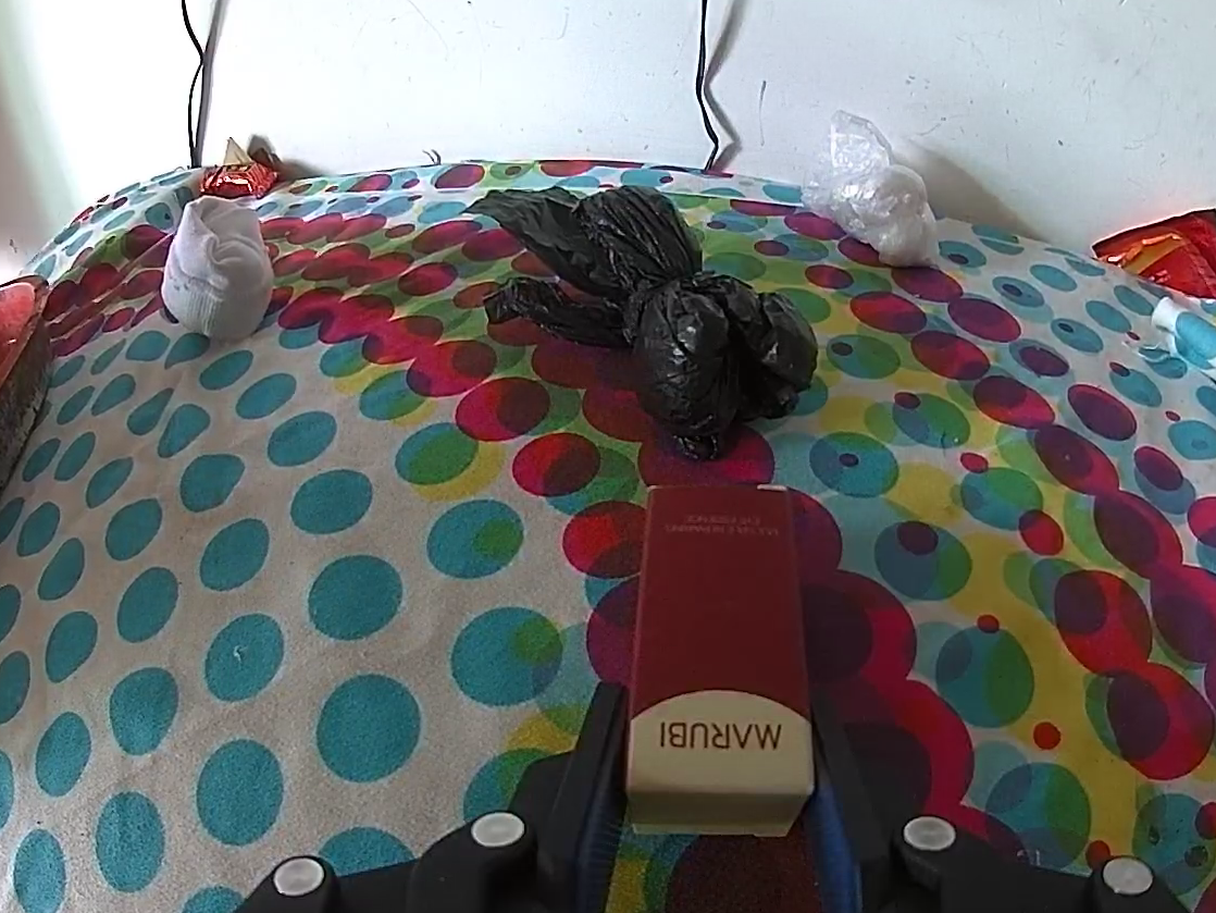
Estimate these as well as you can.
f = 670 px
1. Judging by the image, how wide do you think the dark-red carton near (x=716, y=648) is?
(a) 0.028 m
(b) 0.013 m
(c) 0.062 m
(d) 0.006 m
a
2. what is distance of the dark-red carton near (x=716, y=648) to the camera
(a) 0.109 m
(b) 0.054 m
a
